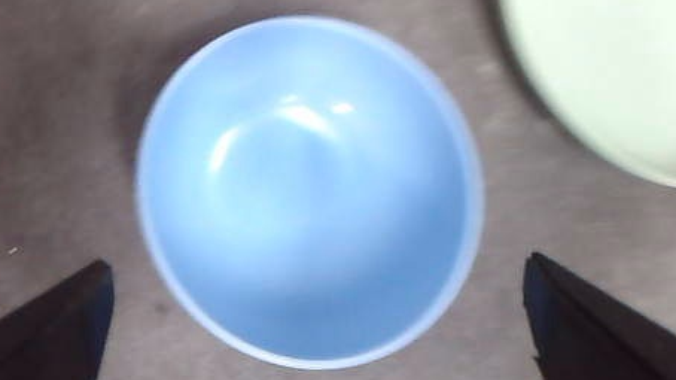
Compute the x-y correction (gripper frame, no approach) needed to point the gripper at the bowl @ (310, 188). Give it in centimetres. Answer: To line the gripper up with the bowl @ (310, 188) in its own frame, it should move 0.6 cm left and 6.9 cm down.
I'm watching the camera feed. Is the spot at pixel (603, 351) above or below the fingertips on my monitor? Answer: The spot at pixel (603, 351) appears below the fingertips in the image.
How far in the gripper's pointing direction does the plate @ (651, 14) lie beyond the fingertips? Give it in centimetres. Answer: Along where the gripper points, the separation between its tips and the plate @ (651, 14) is 29.0 cm.
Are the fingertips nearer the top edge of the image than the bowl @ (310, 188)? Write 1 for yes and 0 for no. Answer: 0.
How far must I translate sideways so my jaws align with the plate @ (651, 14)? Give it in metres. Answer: The lateral offset of the plate @ (651, 14) from the gripper fingertips is 0.193 m right.
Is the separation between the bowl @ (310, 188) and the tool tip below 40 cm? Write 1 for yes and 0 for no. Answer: 1
